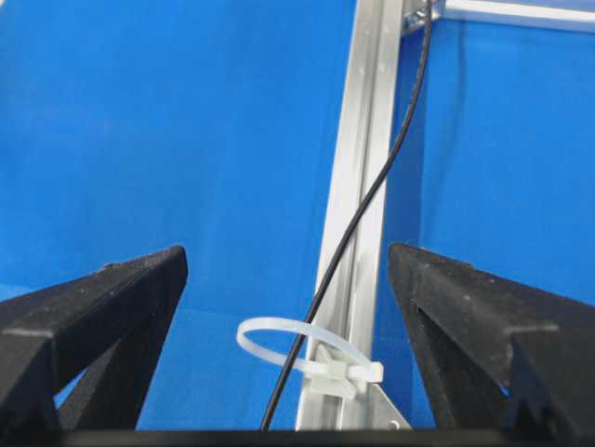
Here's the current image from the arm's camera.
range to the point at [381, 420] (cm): 26.0
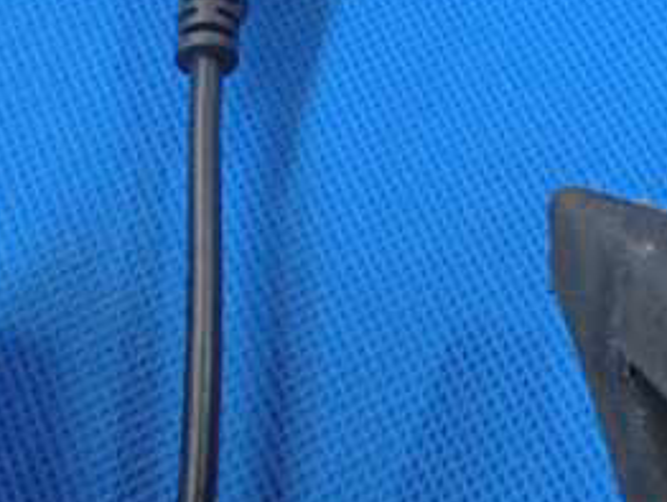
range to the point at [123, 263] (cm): 17.8
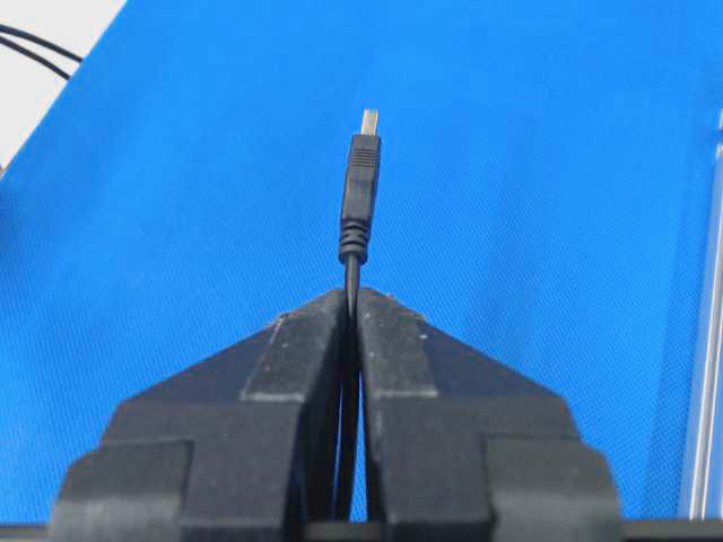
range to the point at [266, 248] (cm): 25.7
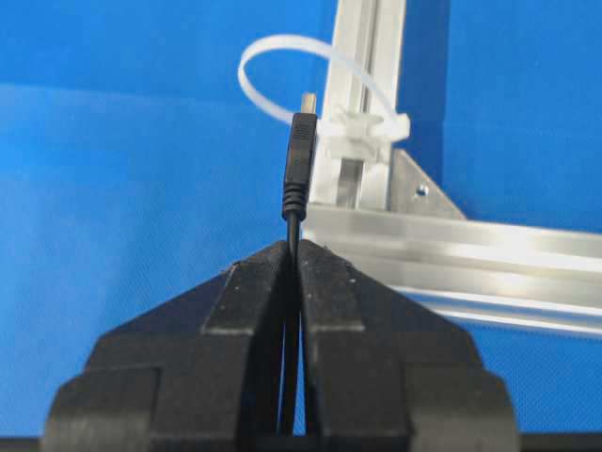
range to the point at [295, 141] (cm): 17.1
